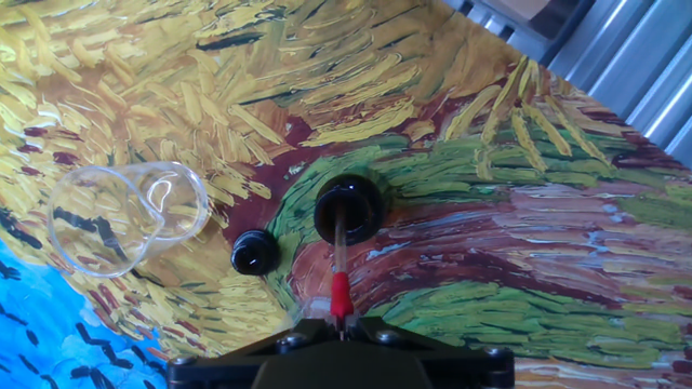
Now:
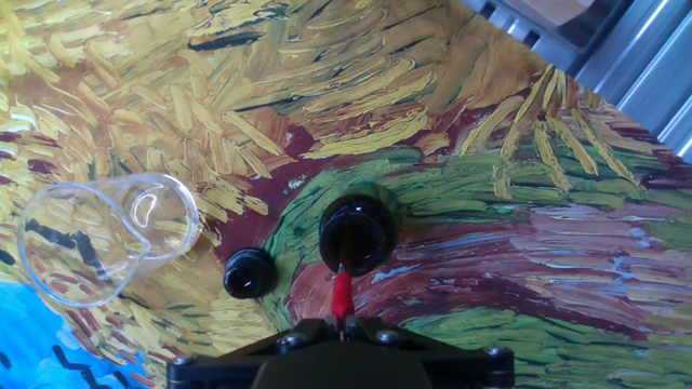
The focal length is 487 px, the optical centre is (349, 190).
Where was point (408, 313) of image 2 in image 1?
[400, 287]
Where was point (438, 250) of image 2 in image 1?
[426, 228]
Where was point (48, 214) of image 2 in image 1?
[71, 201]
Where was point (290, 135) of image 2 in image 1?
[289, 125]
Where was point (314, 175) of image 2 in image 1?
[312, 161]
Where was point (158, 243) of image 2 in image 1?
[172, 227]
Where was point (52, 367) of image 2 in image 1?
[76, 343]
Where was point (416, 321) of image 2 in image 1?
[408, 294]
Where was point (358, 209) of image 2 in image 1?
[350, 187]
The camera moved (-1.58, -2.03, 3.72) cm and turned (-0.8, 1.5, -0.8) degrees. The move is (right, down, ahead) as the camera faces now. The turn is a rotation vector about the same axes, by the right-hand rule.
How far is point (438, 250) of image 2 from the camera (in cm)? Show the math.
In image 1: (426, 228)
Lens distortion: small
Corrected for the turn = (426, 228) rotated by (0.8, -1.5, 0.8) degrees = (412, 222)
Parallax in y = 222 - 250 = -28 px
Pixels from centre = 222 - 190 = 32 px
Depth = (focal length * move down - pixels from centre * move ahead) / parallax = (487 * (-2.03) - 32 * 3.72) / (-28) = (-988.61 - 119.04) / (-28) = -1107.65 / (-28) = 39.6 cm
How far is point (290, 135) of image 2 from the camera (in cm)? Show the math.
In image 1: (289, 125)
Lens distortion: small
Corrected for the turn = (289, 125) rotated by (0.8, -1.5, 0.8) degrees = (277, 117)
Parallax in y = 117 - 135 = -18 px
Pixels from centre = 117 - 190 = -73 px
Depth = (focal length * move down - pixels from centre * move ahead) / parallax = (487 * (-2.03) - (-73) * 3.72) / (-18) = (-988.61 - (-271.56)) / (-18) = -717.05 / (-18) = 39.8 cm
